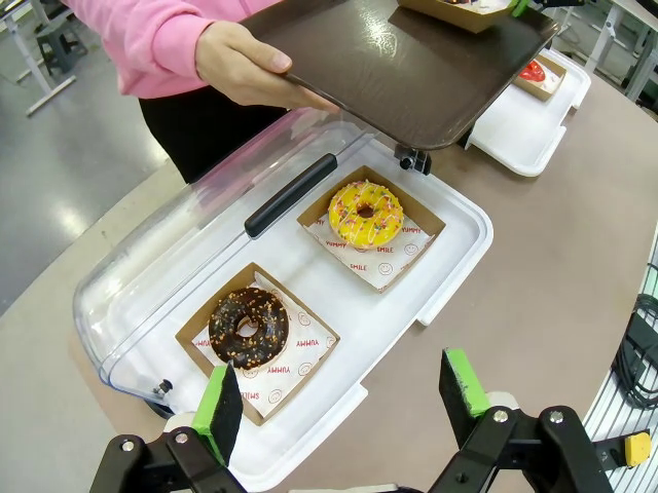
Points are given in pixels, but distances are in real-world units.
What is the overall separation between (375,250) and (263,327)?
17.1cm

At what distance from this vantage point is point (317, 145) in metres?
0.534

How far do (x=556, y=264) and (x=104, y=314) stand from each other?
24.65 inches

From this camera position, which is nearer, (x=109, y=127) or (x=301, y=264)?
(x=301, y=264)

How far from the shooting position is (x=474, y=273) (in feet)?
1.508

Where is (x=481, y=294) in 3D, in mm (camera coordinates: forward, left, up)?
(447, -196, -55)

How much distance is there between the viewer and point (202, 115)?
0.687 m

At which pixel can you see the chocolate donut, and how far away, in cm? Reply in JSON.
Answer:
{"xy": [249, 327], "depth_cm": 41.0}

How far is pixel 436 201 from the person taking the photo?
1.613ft

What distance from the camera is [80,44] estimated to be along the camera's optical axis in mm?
2387

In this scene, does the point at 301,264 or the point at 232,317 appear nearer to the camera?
the point at 232,317

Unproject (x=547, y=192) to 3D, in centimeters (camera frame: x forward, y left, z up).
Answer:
(51.9, -34.9, 9.4)

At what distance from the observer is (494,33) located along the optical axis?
0.378 m

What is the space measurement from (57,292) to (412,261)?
170.4 cm

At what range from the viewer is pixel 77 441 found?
113.3 centimetres

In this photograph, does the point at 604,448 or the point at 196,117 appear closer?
the point at 604,448

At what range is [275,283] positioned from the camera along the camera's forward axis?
43.4 centimetres

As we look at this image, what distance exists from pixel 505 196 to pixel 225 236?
0.411 m
